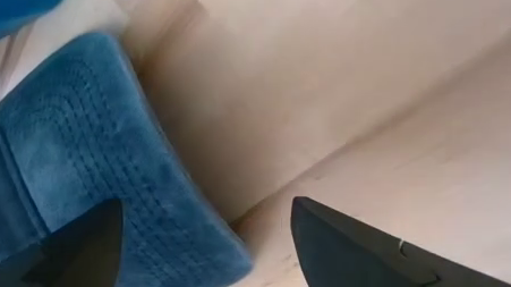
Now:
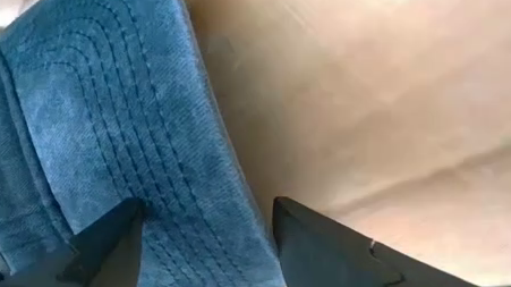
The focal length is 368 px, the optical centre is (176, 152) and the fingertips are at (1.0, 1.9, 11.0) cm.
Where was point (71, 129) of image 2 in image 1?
[57, 169]
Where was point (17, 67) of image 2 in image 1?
[10, 130]
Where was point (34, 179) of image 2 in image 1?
[31, 218]
